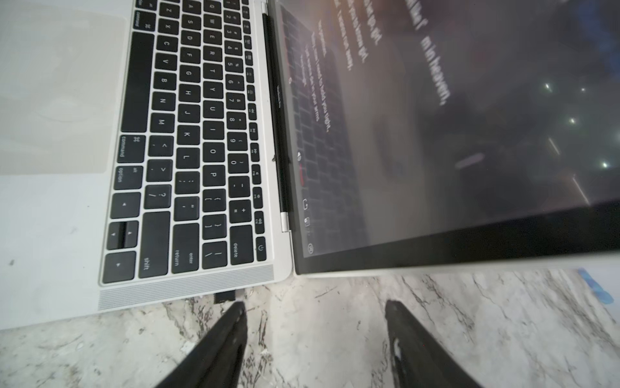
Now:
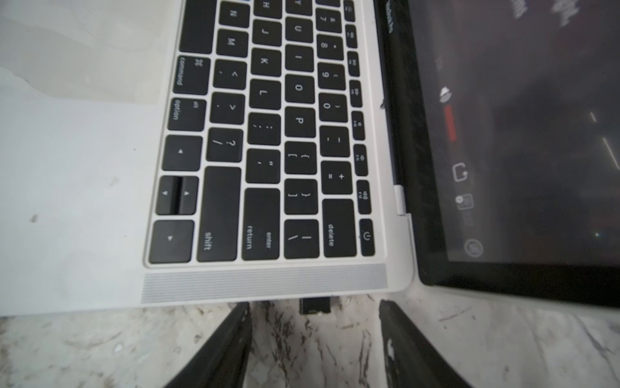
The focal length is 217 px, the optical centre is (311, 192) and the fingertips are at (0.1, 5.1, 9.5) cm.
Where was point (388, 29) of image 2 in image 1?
[278, 105]
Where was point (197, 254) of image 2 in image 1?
[138, 273]
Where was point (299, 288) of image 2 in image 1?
[212, 287]
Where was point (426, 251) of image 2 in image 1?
[299, 253]
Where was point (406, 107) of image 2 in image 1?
[287, 160]
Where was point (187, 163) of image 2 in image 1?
[129, 212]
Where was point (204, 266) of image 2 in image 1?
[144, 281]
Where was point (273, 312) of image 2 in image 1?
[197, 306]
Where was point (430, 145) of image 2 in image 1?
[294, 187]
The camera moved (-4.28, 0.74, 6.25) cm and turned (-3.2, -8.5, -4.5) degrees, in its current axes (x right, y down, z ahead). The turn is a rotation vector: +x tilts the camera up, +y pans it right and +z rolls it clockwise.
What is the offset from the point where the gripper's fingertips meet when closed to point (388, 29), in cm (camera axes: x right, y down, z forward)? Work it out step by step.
Match in image 1: (278, 105)
Lens distortion: small
Corrected for the turn = (278, 105) rotated by (3.2, 8.5, 4.5) degrees = (317, 90)
Shift in x = 317 - 388 = -71 px
Pixels from centre = 317 - 311 = 6 px
Depth = (focal length * move right - pixels from centre * move ahead) / shift = (217 * (-4.28) - 6 * 6.25) / (-71) = (-928.76 - 37.5) / (-71) = -966.26 / (-71) = 13.6 cm
Right of the camera: about 4.9 cm
Down from the camera: about -9.5 cm
Offset = (right, down, depth) - fingertips = (4.9, -9.5, 13.6) - (0.1, 5.1, 9.5) = (4.8, -14.6, 4.1) cm
Between the fingers? no
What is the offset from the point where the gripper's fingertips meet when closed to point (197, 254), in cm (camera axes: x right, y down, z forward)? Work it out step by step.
Match in image 1: (138, 273)
Lens distortion: small, but non-square pixels can throw off triangulation
Depth by eye: about 9.5 cm
Right of the camera: about -5.0 cm
Down from the camera: about 2.5 cm
Offset = (right, down, depth) - fingertips = (-5.0, 2.5, 9.5) - (0.1, 5.1, 9.5) = (-5.1, -2.6, 0.0) cm
Between the fingers? no
